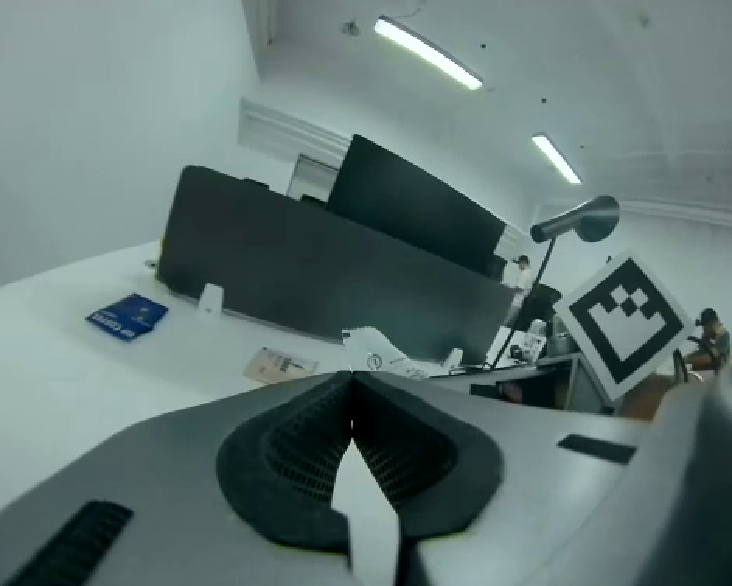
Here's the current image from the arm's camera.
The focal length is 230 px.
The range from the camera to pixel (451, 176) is 326cm.
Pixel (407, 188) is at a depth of 58cm.
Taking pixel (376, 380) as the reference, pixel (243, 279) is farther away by 29cm.
